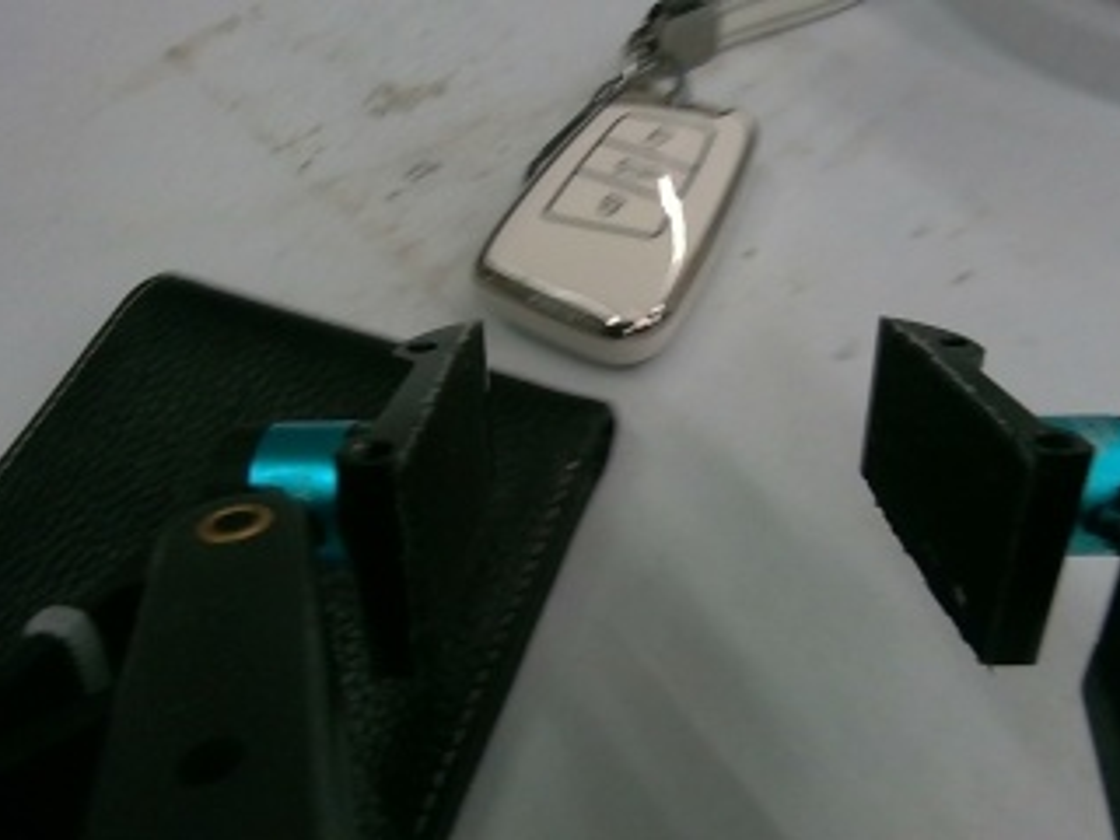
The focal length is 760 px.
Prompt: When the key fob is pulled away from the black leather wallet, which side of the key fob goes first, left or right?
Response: Right

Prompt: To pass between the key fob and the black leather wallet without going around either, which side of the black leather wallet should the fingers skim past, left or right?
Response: Right

